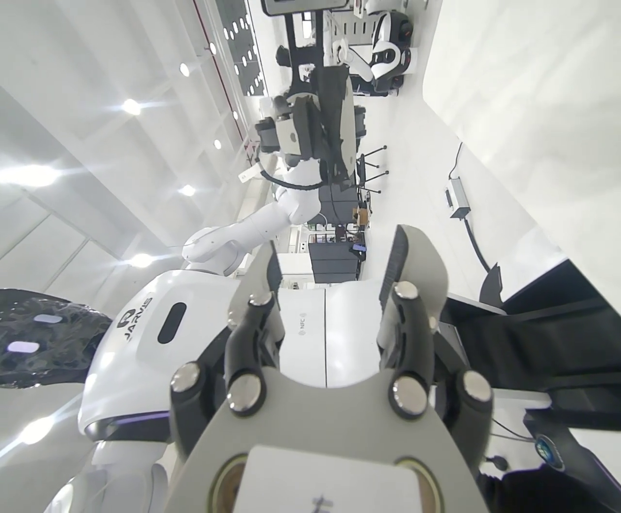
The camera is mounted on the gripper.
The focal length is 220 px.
The scene depth at the point at (313, 49) is 204 millimeters.
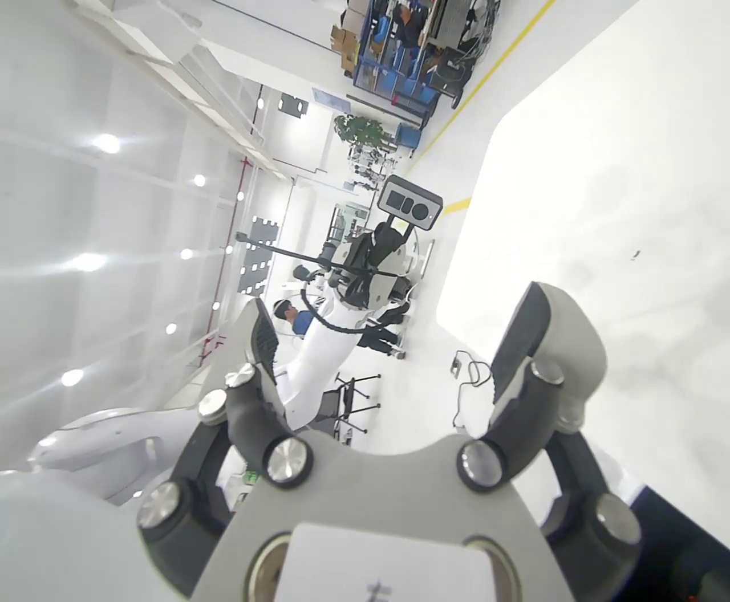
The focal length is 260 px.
The scene depth at the point at (168, 250) is 5130 millimeters.
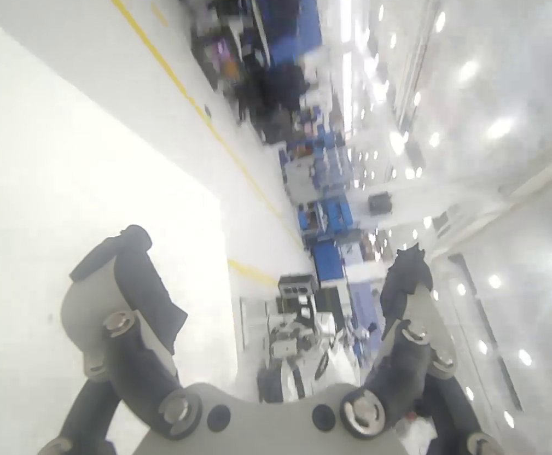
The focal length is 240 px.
The scene depth at the point at (99, 204) is 419 millimeters.
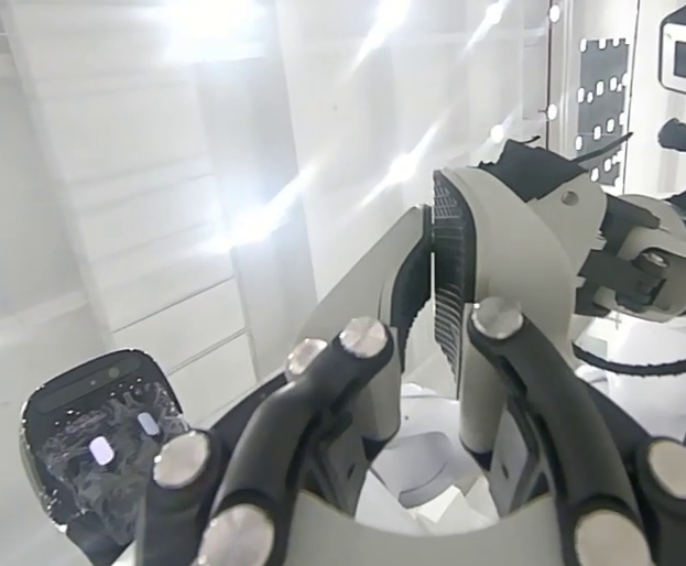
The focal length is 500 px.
The scene depth at the point at (75, 88) is 2930 millimeters.
